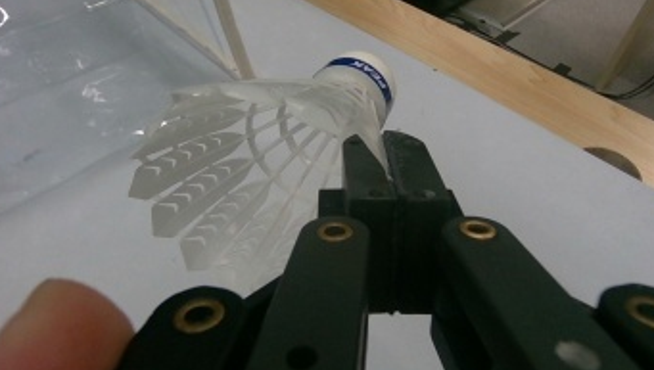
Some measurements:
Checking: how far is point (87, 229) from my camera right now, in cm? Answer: 25.9 centimeters
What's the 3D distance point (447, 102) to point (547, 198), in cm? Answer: 10.6 centimeters
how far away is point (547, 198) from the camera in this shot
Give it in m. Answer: 0.263 meters
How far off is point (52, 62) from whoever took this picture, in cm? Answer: 36.2 centimeters
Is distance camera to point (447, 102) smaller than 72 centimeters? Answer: yes
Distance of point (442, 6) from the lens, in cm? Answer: 153.6 centimeters
